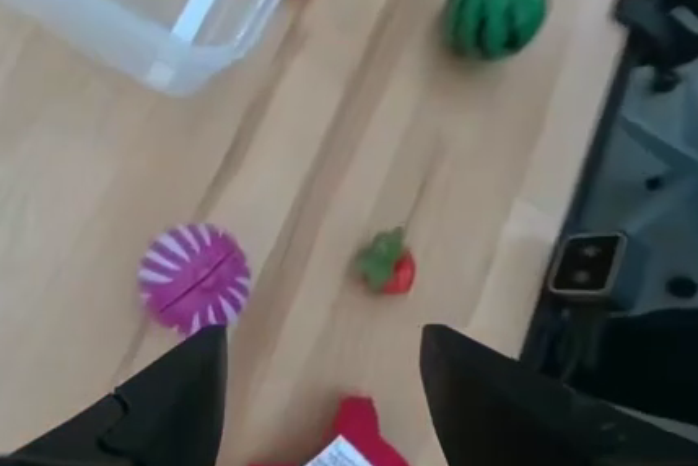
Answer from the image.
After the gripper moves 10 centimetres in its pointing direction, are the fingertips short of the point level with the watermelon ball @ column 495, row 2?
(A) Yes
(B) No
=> (A) Yes
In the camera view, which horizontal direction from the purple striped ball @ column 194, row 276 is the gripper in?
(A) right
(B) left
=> (A) right
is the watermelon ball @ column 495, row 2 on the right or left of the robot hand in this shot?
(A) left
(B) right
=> (B) right
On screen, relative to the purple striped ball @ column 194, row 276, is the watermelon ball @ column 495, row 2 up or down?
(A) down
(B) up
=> (B) up
